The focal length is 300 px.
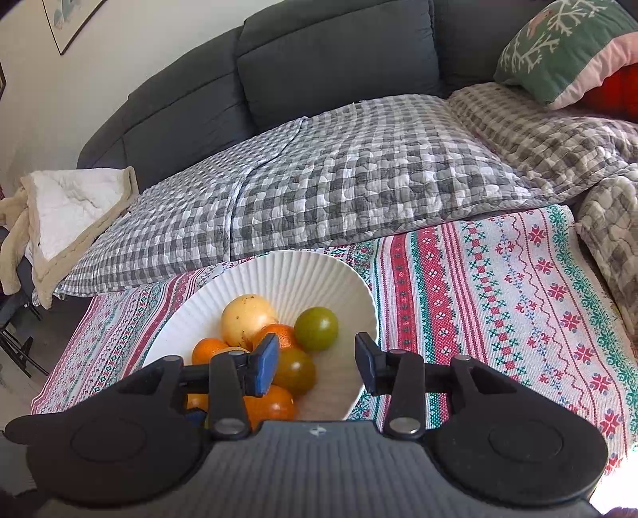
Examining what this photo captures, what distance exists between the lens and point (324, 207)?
326 millimetres

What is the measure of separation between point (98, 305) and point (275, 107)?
676 mm

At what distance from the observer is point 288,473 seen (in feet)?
0.135

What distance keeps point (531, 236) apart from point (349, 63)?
2.105 ft

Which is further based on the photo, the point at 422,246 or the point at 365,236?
the point at 365,236

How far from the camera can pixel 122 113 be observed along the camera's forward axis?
3.089 feet

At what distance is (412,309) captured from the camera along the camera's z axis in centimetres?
22.0

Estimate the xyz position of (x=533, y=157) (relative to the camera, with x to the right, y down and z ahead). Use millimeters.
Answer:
(239, -125, 245)

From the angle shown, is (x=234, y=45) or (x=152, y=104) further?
(x=152, y=104)

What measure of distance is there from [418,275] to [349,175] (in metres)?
0.150

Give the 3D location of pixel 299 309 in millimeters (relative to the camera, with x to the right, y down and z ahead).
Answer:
(-14, 32, 243)

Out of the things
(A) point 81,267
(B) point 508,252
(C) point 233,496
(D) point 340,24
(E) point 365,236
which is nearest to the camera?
(C) point 233,496

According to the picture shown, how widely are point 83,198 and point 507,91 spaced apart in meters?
1.512

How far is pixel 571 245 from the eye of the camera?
0.182 metres

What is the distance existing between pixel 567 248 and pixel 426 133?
0.795ft

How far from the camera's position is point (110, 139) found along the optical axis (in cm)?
98.0

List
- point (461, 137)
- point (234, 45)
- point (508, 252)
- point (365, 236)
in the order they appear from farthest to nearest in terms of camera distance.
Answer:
1. point (234, 45)
2. point (461, 137)
3. point (365, 236)
4. point (508, 252)

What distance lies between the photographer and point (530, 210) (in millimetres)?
211

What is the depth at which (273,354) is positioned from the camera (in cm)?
12.3

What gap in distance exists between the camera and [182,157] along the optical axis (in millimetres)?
870

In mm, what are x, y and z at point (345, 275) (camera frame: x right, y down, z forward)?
(22, 3, 224)

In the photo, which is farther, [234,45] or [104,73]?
[104,73]

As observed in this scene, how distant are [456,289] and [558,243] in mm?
105
